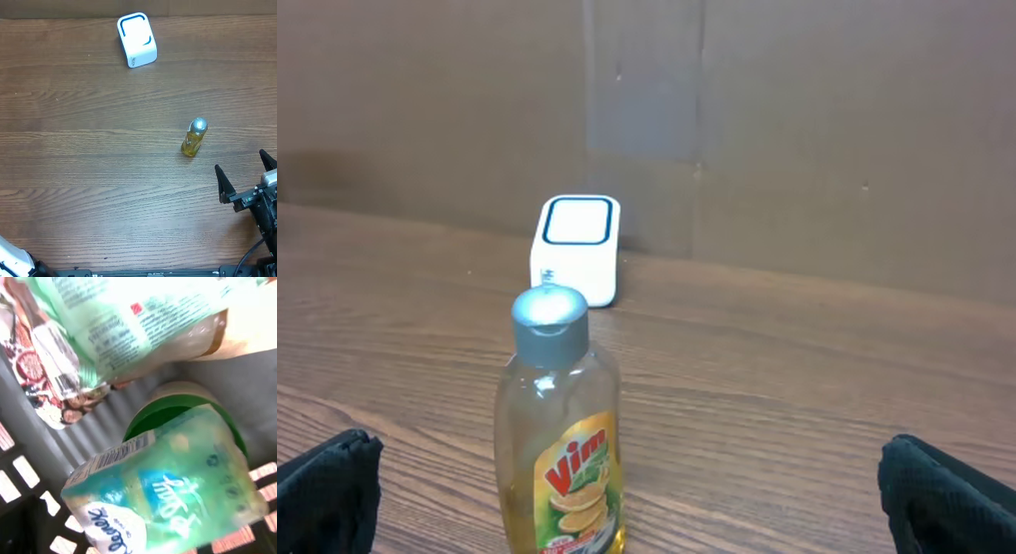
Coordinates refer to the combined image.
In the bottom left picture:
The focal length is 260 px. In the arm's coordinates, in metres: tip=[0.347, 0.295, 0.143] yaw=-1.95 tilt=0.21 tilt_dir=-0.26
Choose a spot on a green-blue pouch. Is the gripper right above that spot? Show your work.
Green-blue pouch: at (163, 489)
Going straight down, the gripper lands at: (162, 500)
Error right in the image ≈ 0.001 m
Error up in the image ≈ 0.005 m
Image right, in the arm's axes = (cos(yaw), sin(yaw)) = (cos(-1.95), sin(-1.95)) = (-0.370, -0.929)
Image up, in the arm's axes = (-sin(yaw), cos(yaw)) = (0.929, -0.370)
Move = error right × image right + error up × image up = 0.001 × (-0.370, -0.929) + 0.005 × (0.929, -0.370) = (0.004, -0.003) m
Target = tip + move = (0.347, 0.295) + (0.004, -0.003) = (0.351, 0.292) m
Distance to move = √(0.004² + (-0.003)²) = 0.005 m
Lined up (within 0.02 m)? 0.005 < 0.02, so yes
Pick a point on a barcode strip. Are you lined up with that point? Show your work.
Barcode strip: at (111, 459)
Going straight down, the gripper lands at: (162, 500)
Error right in the image ≈ -0.022 m
Error up in the image ≈ 0.011 m
Image right, in the arm's axes = (cos(yaw), sin(yaw)) = (cos(-1.95), sin(-1.95)) = (-0.370, -0.929)
Image up, in the arm's axes = (-sin(yaw), cos(yaw)) = (0.929, -0.370)
Move = error right × image right + error up × image up = -0.022 × (-0.370, -0.929) + 0.011 × (0.929, -0.370) = (0.018, 0.016) m
Target = tip + move = (0.347, 0.295) + (0.018, 0.016) = (0.365, 0.311) m
Distance to move = √(0.018² + 0.016²) = 0.024 m
Lined up (within 0.02 m)? 0.024 ≥ 0.02, so no
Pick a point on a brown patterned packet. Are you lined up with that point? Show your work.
Brown patterned packet: at (37, 363)
Going straight down, the gripper lands at: (162, 500)
Error right in the image ≈ -0.091 m
Error up in the image ≈ 0.049 m
Image right, in the arm's axes = (cos(yaw), sin(yaw)) = (cos(-1.95), sin(-1.95)) = (-0.370, -0.929)
Image up, in the arm's axes = (-sin(yaw), cos(yaw)) = (0.929, -0.370)
Move = error right × image right + error up × image up = -0.091 × (-0.370, -0.929) + 0.049 × (0.929, -0.370) = (0.079, 0.066) m
Target = tip + move = (0.347, 0.295) + (0.079, 0.066) = (0.426, 0.361) m
Distance to move = √(0.079² + 0.066²) = 0.103 m
Lined up (within 0.02 m)? 0.103 ≥ 0.02, so no
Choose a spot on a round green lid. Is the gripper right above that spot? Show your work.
Round green lid: at (163, 411)
Going straight down, the gripper lands at: (162, 500)
Error right in the image ≈ 0.000 m
Error up in the image ≈ 0.029 m
Image right, in the arm's axes = (cos(yaw), sin(yaw)) = (cos(-1.95), sin(-1.95)) = (-0.370, -0.929)
Image up, in the arm's axes = (-sin(yaw), cos(yaw)) = (0.929, -0.370)
Move = error right × image right + error up × image up = 0.000 × (-0.370, -0.929) + 0.029 × (0.929, -0.370) = (0.027, -0.011) m
Target = tip + move = (0.347, 0.295) + (0.027, -0.011) = (0.374, 0.284) m
Distance to move = √(0.027² + (-0.011)²) = 0.029 m
Lined up (within 0.02 m)? 0.029 ≥ 0.02, so no
